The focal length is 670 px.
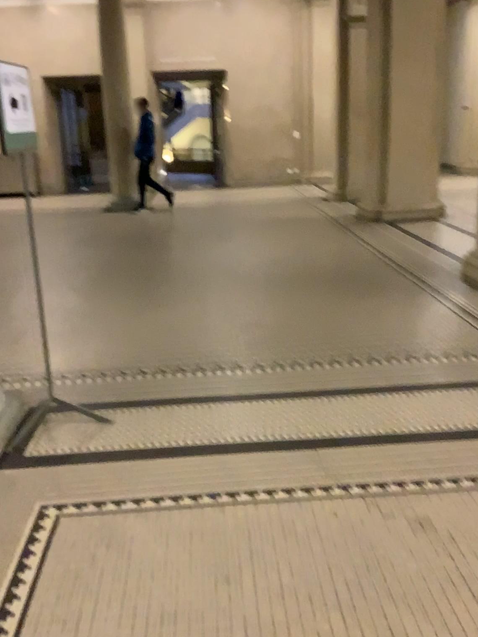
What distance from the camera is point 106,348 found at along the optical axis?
15.7ft

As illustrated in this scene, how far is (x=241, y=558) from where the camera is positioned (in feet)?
8.13

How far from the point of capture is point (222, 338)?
4946 millimetres

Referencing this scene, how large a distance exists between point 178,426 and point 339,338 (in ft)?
5.62

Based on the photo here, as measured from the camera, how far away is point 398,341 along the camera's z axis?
4772mm

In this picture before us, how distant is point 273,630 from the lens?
2.13 m

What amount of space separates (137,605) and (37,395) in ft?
6.60

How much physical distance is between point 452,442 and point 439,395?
22.8 inches

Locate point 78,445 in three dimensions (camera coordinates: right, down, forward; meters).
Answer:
(-0.80, 0.63, 3.38)

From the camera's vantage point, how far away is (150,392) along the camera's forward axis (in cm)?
407

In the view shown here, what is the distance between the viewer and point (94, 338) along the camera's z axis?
196 inches

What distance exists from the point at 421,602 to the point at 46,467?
178cm

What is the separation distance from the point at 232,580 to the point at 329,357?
236 cm

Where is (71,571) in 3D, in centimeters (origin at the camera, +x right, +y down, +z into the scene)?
(-60, 91, 245)

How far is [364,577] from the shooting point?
235 cm

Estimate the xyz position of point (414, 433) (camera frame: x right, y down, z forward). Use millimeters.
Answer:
(886, 578, 3413)

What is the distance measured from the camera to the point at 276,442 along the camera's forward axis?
11.1ft
